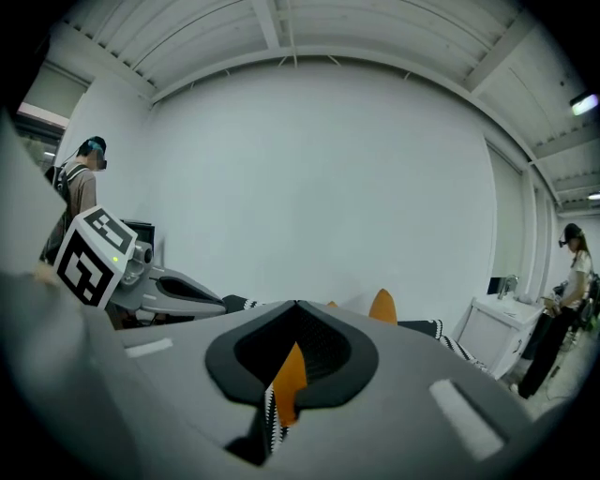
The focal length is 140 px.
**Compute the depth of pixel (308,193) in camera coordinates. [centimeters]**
~79.8 centimeters

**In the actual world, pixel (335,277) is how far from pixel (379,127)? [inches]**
~39.5 inches

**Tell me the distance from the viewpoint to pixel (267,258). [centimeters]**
~84.3 centimeters

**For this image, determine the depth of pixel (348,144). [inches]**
~29.7 inches

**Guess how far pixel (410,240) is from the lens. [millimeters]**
~719 millimeters

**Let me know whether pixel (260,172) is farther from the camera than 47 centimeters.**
yes

